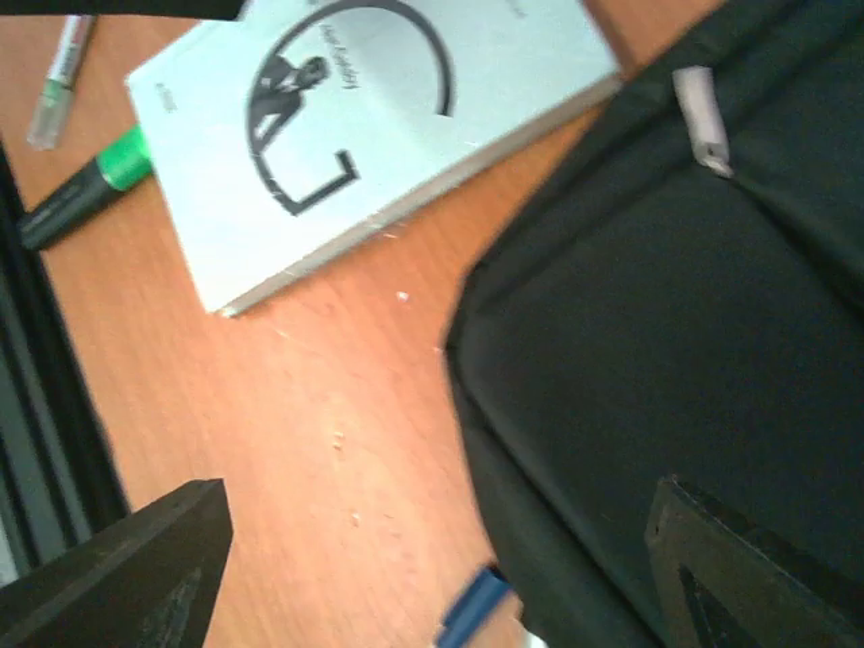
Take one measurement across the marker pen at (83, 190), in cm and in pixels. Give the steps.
True size ~ 2.2 cm
Opposite edges: (73, 176), (98, 209)
Size in pixels = sqrt((98 - 73)**2 + (209 - 176)**2) = 41 px
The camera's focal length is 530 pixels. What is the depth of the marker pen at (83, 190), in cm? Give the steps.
Depth = focal length * true size / size in pixels = 530 * 2.2 / 41 = 28.4 cm
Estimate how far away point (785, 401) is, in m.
0.156
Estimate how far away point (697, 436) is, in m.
0.161
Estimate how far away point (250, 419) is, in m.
0.265
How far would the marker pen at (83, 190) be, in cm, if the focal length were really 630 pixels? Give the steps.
Depth = focal length * true size / size in pixels = 630 * 2.2 / 41 = 33.8 cm
